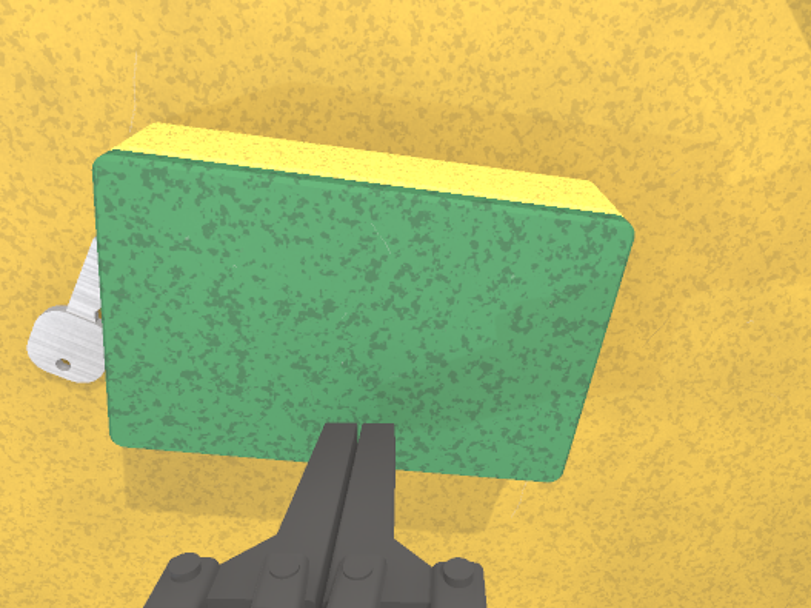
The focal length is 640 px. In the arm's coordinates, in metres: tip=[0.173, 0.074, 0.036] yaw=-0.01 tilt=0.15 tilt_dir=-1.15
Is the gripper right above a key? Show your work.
Key: pixel (73, 330)
Spot straight below the gripper: (362, 418)
Offset right in the image ≈ -0.078 m
Offset up in the image ≈ 0.010 m
Image right, in the arm's axes = (cos(yaw), sin(yaw)) = (cos(-0.01), sin(-0.01)) = (1.000, -0.010)
Image up, in the arm's axes = (-sin(yaw), cos(yaw)) = (0.010, 1.000)
Move = offset right * image right + offset up * image up = -0.078 * (1.000, -0.010) + 0.010 * (0.010, 1.000) = (-0.078, 0.011) m
Goal = tip + move = (0.173, 0.074) + (-0.078, 0.011) = (0.095, 0.085) m
Distance to move = sqrt((-0.078)^2 + 0.011^2) = 0.079 m
Lined up (within 0.02 m)? 0.079 >= 0.02, so no
